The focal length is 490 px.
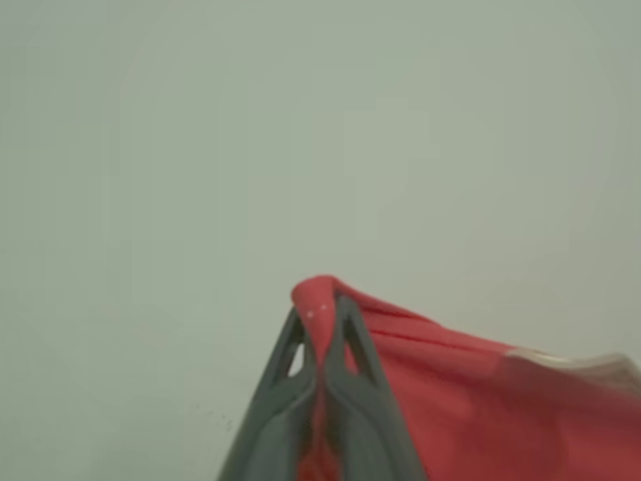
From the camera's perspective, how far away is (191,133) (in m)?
0.268

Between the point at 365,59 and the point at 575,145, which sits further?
the point at 575,145

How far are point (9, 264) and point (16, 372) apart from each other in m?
0.047

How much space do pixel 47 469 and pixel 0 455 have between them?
0.066 ft

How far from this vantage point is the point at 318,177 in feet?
1.006

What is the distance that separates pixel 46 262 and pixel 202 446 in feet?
0.364

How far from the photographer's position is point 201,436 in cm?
22.4

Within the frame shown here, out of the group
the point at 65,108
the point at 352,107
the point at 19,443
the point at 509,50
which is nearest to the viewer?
the point at 19,443

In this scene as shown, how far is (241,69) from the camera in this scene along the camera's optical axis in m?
0.307

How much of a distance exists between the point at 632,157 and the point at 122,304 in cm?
42.2

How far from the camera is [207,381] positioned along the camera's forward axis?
0.235 meters

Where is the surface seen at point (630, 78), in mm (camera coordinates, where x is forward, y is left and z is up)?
(426, -264, 137)

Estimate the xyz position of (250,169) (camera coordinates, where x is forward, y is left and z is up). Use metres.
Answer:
(0.280, 0.038, 0.039)

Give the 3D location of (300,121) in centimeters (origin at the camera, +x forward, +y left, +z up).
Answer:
(31.2, 1.1, 7.3)

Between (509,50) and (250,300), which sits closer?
(250,300)

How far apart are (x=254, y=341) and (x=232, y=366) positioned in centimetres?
1.7

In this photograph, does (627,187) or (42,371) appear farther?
(627,187)

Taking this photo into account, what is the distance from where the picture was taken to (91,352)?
8.36 inches

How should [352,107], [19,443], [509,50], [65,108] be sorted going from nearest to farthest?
[19,443]
[65,108]
[352,107]
[509,50]

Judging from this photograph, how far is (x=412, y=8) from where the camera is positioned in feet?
1.200

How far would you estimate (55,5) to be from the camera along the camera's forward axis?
0.311 metres

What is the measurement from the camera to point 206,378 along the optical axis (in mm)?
235

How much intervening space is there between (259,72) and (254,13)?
5.0 centimetres
